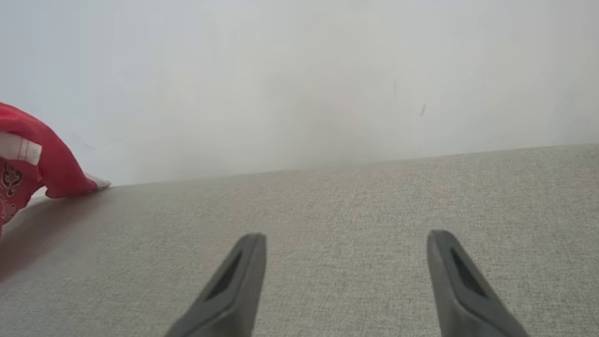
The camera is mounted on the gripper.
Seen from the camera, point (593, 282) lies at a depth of 18.1 cm.
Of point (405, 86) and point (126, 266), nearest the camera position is point (126, 266).
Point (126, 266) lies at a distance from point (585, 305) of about 29.8 cm.
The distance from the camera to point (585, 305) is 17.2 cm.
